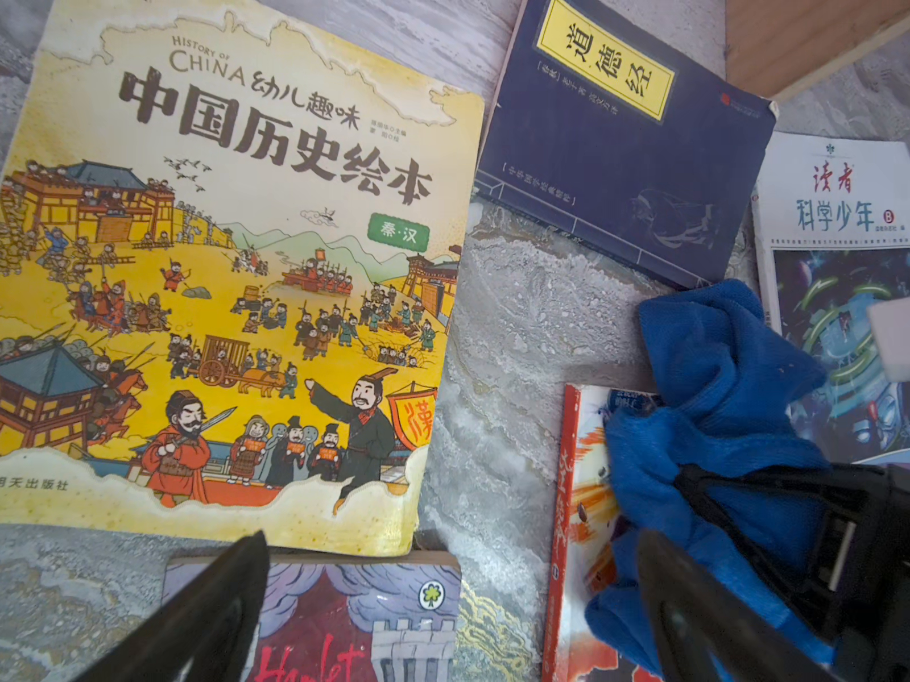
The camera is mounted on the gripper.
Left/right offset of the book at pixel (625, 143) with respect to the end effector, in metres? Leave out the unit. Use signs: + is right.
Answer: 0.106
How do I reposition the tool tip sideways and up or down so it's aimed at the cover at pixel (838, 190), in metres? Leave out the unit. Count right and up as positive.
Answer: (0.311, 0.046)
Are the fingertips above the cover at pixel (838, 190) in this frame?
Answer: no
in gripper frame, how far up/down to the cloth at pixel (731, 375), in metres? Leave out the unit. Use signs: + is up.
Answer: -0.021
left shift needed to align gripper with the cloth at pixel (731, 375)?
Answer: no
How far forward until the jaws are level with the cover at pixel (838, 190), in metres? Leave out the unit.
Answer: 0.261
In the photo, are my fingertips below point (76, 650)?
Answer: no
